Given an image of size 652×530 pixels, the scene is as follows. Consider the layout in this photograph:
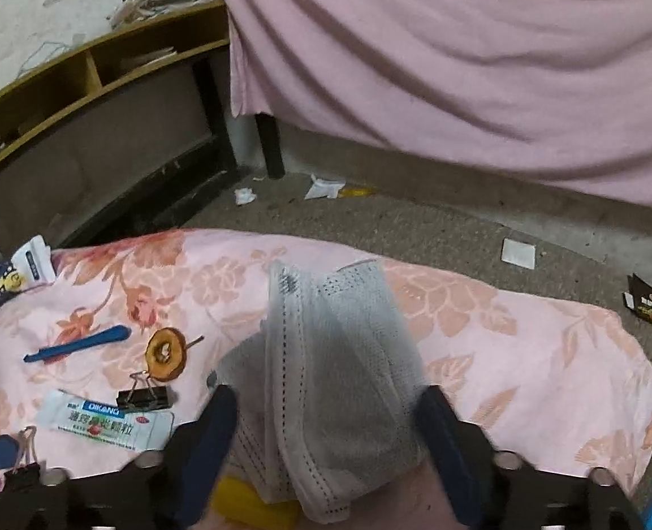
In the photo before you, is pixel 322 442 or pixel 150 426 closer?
pixel 322 442

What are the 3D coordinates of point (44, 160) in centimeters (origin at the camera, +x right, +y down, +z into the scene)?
(-89.2, -36.6, 80.9)

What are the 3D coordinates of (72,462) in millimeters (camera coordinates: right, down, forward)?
(-119, 88, 110)

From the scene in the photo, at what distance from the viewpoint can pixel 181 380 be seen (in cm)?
15.1

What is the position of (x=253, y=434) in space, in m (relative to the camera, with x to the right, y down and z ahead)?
(-0.024, 0.055, 0.103)

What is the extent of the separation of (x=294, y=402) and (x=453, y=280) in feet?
0.33

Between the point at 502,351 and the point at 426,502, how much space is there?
0.07 meters

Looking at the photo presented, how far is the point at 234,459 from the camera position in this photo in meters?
0.10

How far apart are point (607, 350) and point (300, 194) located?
1.13 m

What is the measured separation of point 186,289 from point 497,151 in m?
0.76

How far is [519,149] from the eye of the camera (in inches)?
26.67

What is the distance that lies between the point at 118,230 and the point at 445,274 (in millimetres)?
1233

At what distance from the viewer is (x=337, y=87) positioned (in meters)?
0.82

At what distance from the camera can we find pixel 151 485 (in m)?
0.06

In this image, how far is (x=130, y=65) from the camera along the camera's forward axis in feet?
2.42

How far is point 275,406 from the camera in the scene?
0.10 m

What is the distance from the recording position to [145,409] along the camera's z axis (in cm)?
13.8

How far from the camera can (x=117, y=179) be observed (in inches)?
42.26

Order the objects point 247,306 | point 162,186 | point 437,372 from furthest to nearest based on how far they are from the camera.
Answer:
point 162,186, point 247,306, point 437,372

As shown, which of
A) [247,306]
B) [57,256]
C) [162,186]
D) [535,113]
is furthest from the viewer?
[162,186]

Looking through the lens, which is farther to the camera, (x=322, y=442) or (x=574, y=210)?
(x=574, y=210)

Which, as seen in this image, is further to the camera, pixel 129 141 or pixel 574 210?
pixel 129 141

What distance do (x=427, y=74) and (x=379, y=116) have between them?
0.570ft
